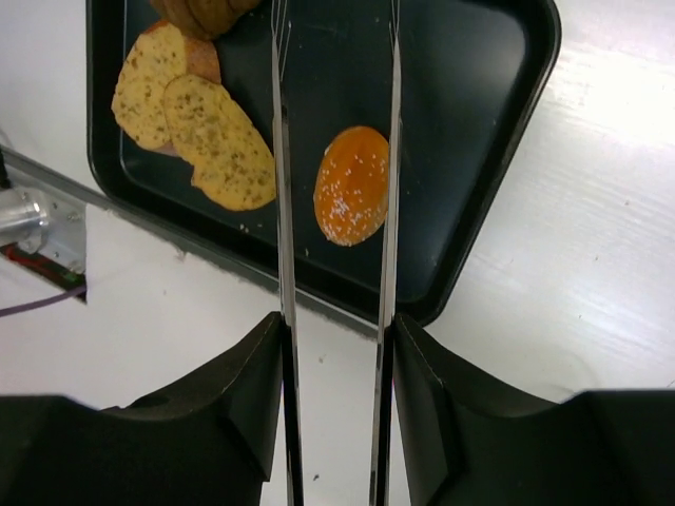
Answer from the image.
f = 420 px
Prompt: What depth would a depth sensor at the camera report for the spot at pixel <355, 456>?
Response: 39.8 centimetres

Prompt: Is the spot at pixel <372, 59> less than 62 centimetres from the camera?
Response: yes

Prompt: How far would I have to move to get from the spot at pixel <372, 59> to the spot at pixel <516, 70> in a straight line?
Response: 9.1 centimetres

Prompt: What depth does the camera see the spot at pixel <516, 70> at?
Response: 24.7 centimetres

